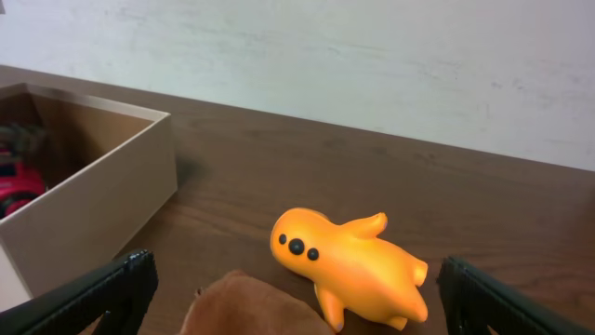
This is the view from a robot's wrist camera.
Which way in the image should the gripper move, vertically, to back off from the brown soft toy near [240, 307]? Reply with up or down.
up
For the brown soft toy near [240, 307], the stationary target, which direction must the orange toy near [364, 273] be moved horizontally in the image?
left
Would 0.055m of travel straight ahead put the fingertips further forward than the orange toy near [364, 273]?
no
